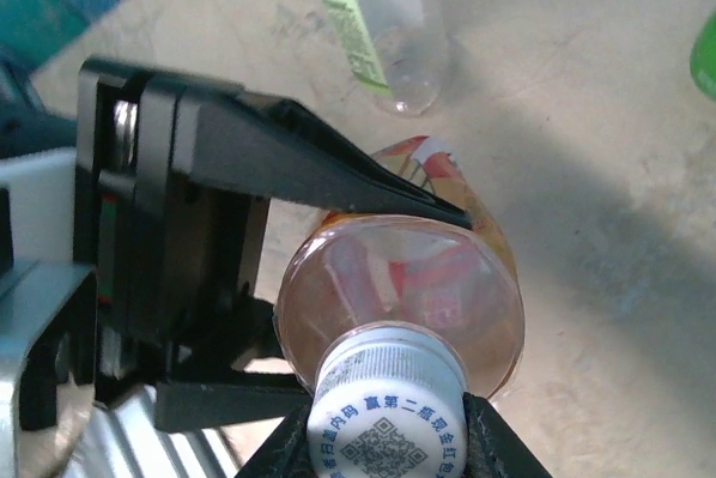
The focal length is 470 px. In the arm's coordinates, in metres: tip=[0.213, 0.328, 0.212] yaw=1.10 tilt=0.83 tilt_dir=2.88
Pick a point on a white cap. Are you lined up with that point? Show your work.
White cap: at (386, 441)
Where the gripper would land if lowered vertically: (468, 423)
Error right in the picture ≈ 0.002 m
Error up in the picture ≈ -0.002 m
Picture right, in the arm's axes = (cos(yaw), sin(yaw)) = (cos(1.10), sin(1.10)) = (0.454, 0.891)
Picture up, in the arm's axes = (-sin(yaw), cos(yaw)) = (-0.891, 0.454)
Move = error right · picture right + error up · picture up = 0.002 · (0.454, 0.891) + (-0.002) · (-0.891, 0.454) = (0.003, 0.001) m
Goal = tip + move = (0.213, 0.328) + (0.003, 0.001) = (0.216, 0.329) m
Distance to move = √(0.003² + 0.001²) = 0.003 m
Lined up (within 0.02 m)? 0.003 < 0.02, so yes
